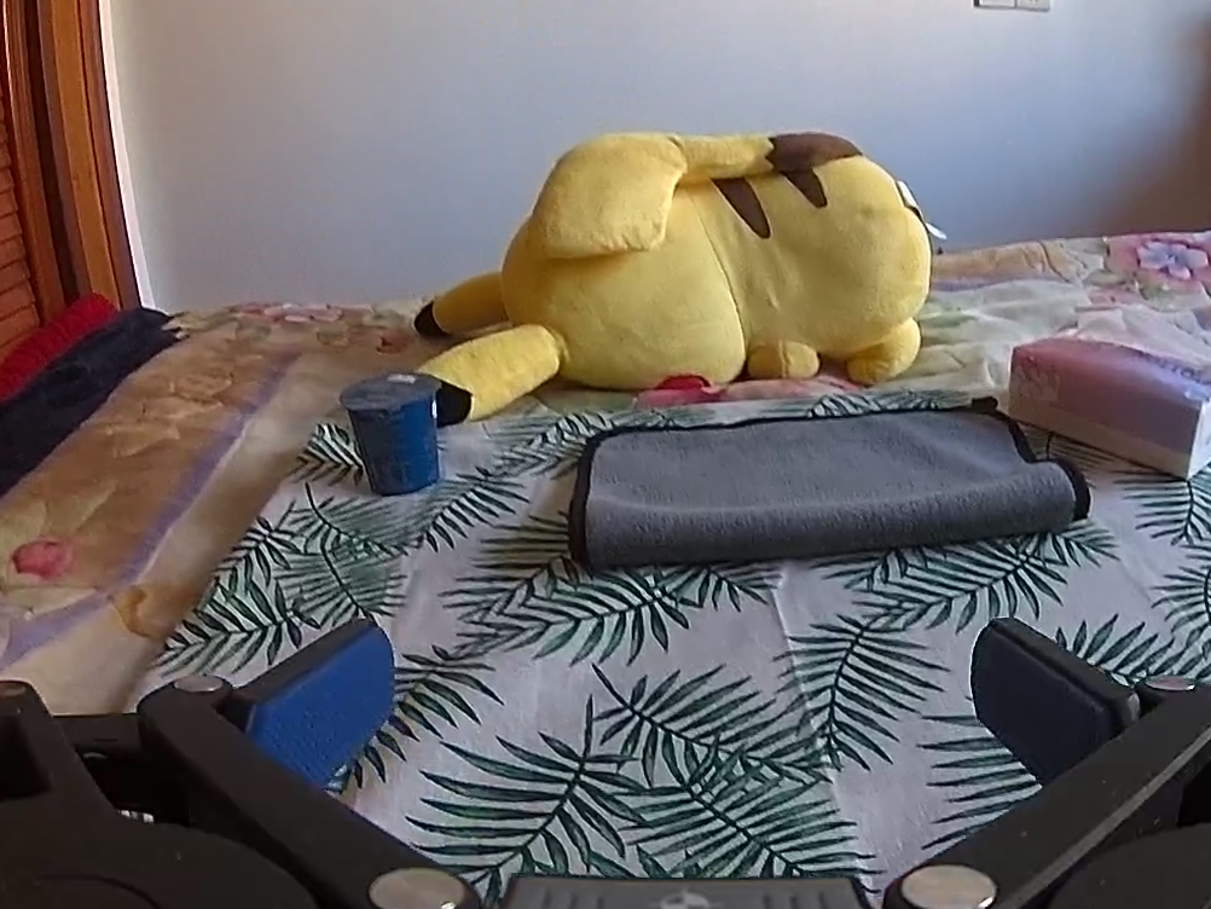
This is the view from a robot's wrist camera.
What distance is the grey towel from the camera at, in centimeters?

about 53.3 cm

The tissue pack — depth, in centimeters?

about 56.2 cm

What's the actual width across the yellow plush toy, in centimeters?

about 21.8 cm

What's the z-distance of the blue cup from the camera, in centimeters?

about 55.8 cm

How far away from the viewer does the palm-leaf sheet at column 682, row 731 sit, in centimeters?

about 35.9 cm

